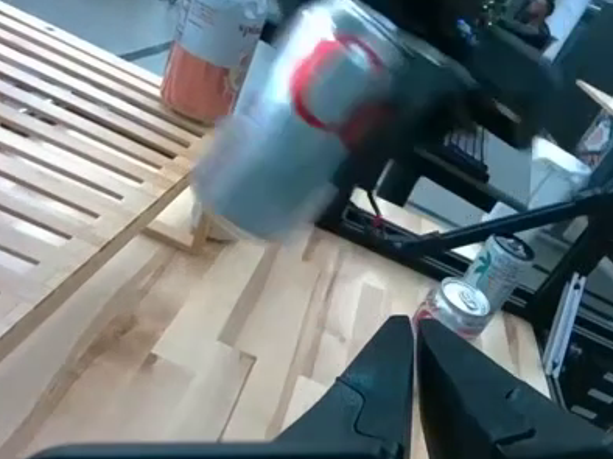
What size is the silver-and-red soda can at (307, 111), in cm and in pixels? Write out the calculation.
Physical span ~ 12.2 cm
Endpoints: (230, 227), (374, 13)
Span in pixels = sqrt((374 - 230)**2 + (227 - 13)**2) = 258 px
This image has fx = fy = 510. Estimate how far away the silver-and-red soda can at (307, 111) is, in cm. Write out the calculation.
Distance from the camera = focal length * physical span / span in pixels = 510 * 12.2 / 258 = 24.1 cm
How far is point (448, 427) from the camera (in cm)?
7.8
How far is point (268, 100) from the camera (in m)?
0.235
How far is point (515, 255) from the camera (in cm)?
55.6
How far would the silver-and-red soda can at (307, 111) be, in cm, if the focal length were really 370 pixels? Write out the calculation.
Distance from the camera = focal length * physical span / span in pixels = 370 * 12.2 / 258 = 17.5 cm
